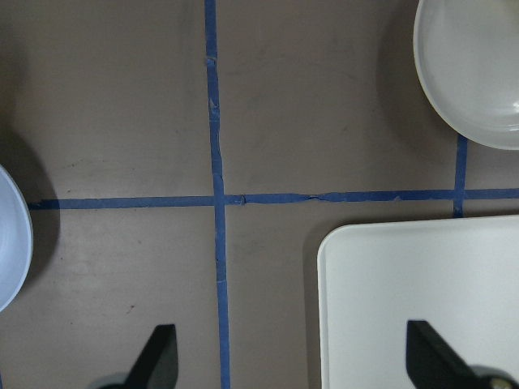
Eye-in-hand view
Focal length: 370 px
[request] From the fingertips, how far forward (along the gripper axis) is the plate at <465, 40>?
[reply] Looks like 19.9 centimeters.
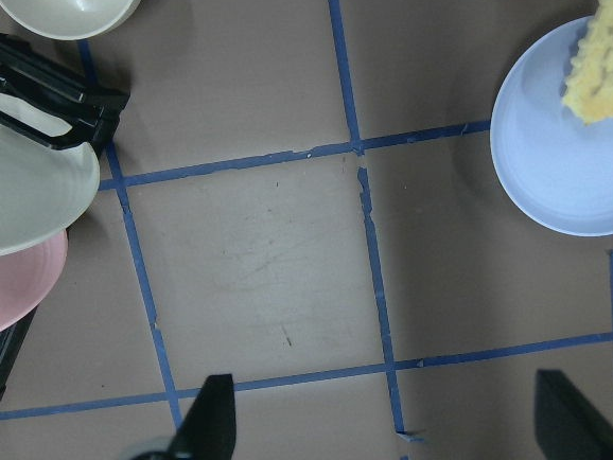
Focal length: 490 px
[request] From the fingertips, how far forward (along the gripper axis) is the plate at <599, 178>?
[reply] Looks like 32.1 centimeters.
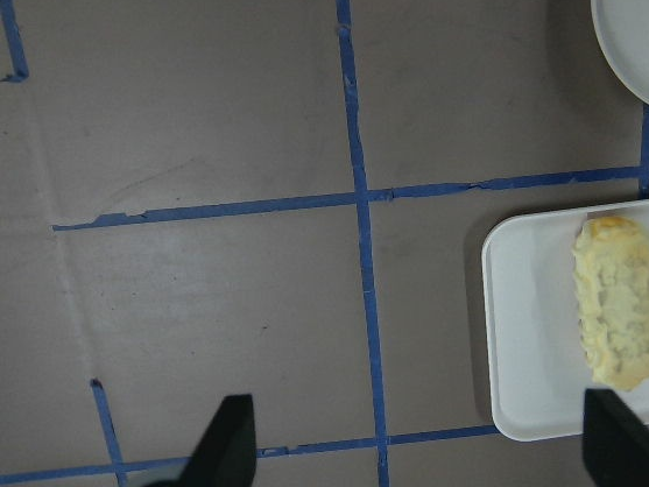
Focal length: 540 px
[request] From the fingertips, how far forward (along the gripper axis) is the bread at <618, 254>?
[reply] Looks like 26.5 centimeters.
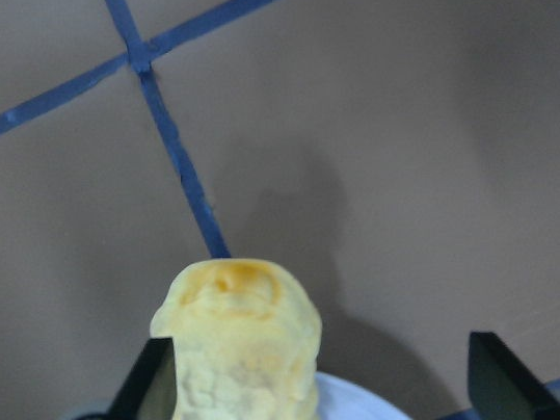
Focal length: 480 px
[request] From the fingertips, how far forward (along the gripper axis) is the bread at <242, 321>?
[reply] Looks like 3.3 centimeters.
